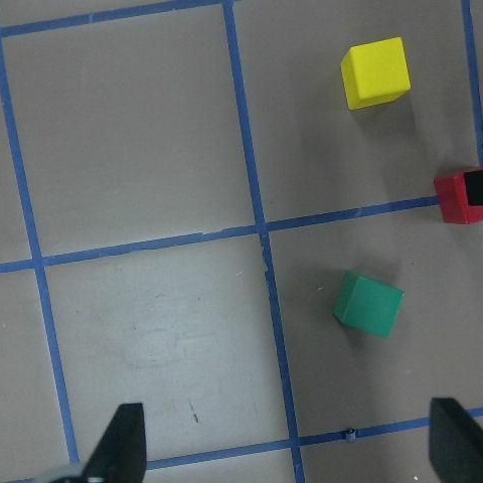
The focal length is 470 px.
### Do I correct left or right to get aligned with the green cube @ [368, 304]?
Right

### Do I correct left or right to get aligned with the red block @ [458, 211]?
Right

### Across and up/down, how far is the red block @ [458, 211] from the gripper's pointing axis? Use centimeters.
19.1 centimeters right, 5.4 centimeters up

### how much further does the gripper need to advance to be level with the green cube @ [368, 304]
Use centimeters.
Around 28.5 centimeters

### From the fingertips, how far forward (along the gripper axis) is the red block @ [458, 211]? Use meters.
Around 0.303 meters

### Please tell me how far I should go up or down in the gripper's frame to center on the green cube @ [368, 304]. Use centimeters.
3.3 centimeters down

